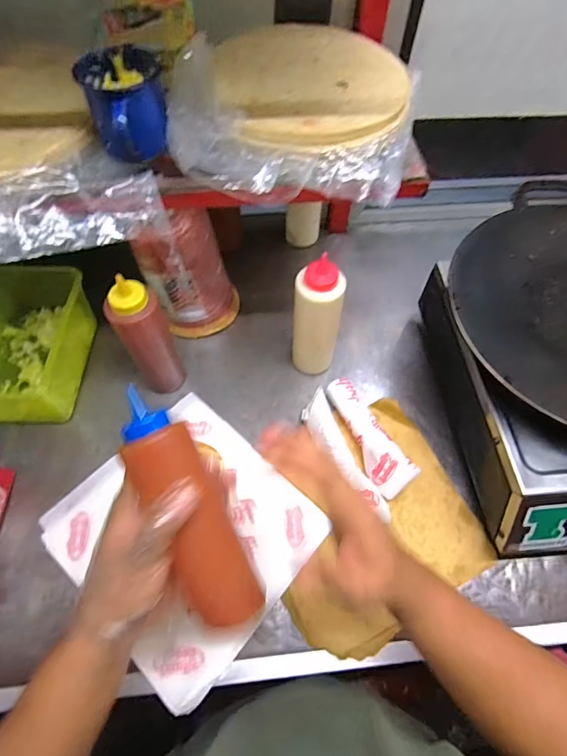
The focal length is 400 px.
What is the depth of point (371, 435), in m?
0.519
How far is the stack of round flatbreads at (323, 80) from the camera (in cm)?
42.6
